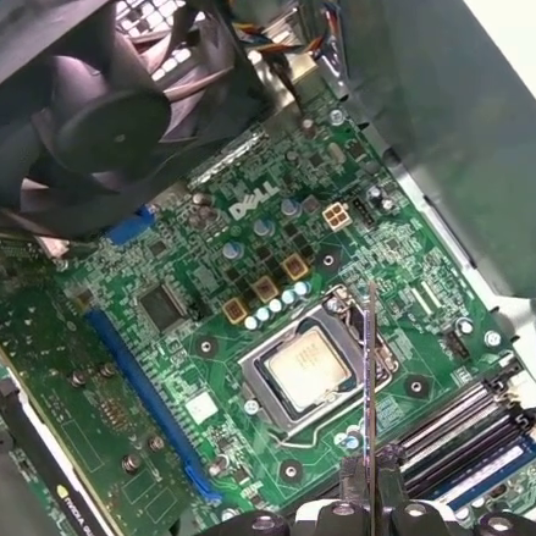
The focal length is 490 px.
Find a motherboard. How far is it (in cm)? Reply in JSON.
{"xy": [183, 348], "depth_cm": 24.4}
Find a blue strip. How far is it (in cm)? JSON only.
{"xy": [99, 320], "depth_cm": 24.0}
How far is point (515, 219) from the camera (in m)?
0.148
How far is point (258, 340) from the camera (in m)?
0.240
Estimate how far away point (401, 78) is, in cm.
16.3
